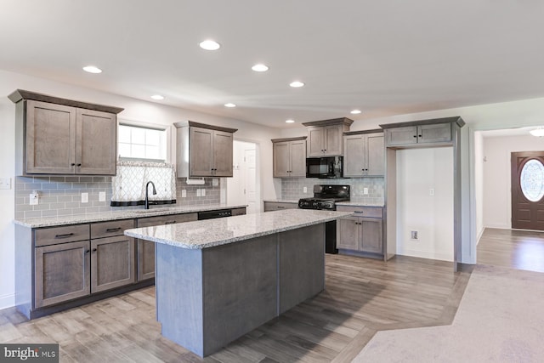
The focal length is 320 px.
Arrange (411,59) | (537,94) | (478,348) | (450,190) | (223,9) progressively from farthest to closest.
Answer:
(450,190) → (537,94) → (411,59) → (478,348) → (223,9)

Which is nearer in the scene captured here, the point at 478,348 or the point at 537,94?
the point at 478,348

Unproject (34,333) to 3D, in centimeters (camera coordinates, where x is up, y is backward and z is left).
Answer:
(-127, -270, 199)

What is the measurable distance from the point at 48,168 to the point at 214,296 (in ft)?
7.42

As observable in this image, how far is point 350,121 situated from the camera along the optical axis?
585 centimetres

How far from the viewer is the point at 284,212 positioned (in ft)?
12.3

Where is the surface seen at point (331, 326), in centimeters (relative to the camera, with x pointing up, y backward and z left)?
(-126, -281, -52)

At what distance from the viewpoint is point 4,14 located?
2.15 metres

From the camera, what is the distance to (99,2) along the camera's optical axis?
6.61 feet

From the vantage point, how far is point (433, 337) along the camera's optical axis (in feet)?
8.65

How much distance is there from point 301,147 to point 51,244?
4431mm

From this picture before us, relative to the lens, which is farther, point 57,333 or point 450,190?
point 450,190

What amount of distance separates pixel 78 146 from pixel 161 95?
1.20m

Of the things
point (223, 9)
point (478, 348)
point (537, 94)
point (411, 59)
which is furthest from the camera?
point (537, 94)

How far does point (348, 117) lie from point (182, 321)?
174 inches

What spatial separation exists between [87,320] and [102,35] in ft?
8.11

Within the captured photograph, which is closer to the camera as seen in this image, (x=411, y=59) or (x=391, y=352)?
(x=391, y=352)

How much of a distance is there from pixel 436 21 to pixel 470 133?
317cm

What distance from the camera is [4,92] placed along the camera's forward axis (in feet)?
10.6

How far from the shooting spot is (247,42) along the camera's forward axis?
8.55 feet

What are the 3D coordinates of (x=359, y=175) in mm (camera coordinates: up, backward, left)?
(103, -5586, -1523)

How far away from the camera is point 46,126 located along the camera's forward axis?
325 cm

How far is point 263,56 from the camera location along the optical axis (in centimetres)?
290
